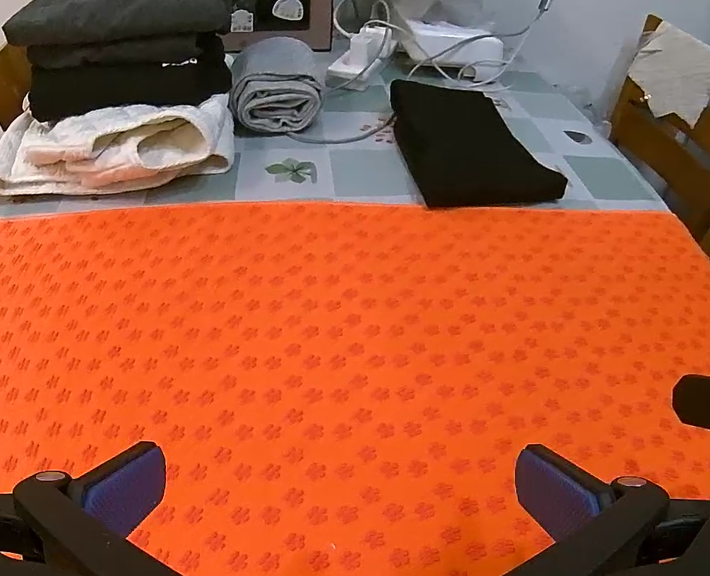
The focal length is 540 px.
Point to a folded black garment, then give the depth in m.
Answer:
(470,147), 0.596 m

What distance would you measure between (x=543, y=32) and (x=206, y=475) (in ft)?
3.67

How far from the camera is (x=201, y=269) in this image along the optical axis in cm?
44.5

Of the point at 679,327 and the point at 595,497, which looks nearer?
the point at 595,497

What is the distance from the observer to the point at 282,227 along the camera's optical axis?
49.3 cm

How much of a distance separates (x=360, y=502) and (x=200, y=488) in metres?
0.10

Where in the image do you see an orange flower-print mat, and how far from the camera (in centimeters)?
(337, 320), 40.9 centimeters

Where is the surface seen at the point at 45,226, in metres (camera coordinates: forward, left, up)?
(0.484, 0.315, 0.067)

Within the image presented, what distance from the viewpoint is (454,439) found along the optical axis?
1.106 feet

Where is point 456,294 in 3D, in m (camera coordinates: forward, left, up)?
(0.438, -0.083, -0.005)

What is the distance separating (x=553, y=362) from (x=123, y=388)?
316 millimetres

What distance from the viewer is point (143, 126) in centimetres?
49.7

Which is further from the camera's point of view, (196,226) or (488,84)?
(488,84)

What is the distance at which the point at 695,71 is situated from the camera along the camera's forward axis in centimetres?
100.9

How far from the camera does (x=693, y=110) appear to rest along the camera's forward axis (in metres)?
1.04

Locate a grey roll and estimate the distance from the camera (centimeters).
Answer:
(279, 86), 58.8 centimeters

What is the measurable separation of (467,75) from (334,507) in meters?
0.72

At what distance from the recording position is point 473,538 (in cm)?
28.6

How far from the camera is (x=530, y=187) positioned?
535 millimetres

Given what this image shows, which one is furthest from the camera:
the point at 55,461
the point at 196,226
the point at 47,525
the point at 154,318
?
the point at 196,226
